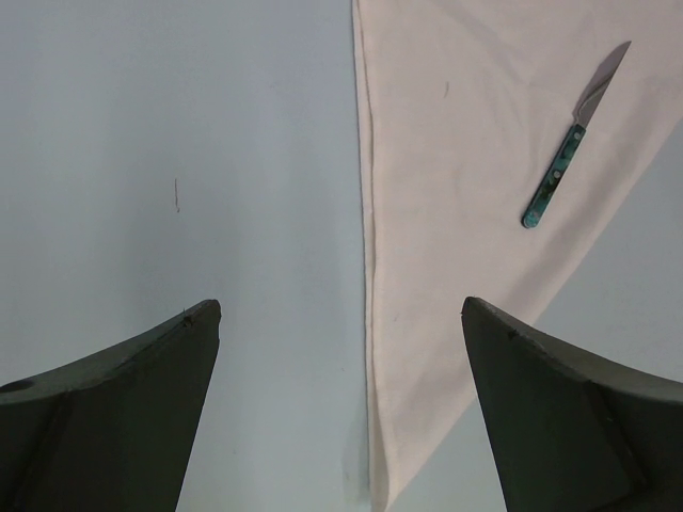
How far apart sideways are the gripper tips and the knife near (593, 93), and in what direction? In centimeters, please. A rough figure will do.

Close to 24 cm right.

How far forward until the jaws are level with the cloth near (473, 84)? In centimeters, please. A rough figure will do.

Something like 27 cm.

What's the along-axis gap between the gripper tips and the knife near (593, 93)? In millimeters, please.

294 mm forward.

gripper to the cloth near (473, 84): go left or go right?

Pretty sure it's right.

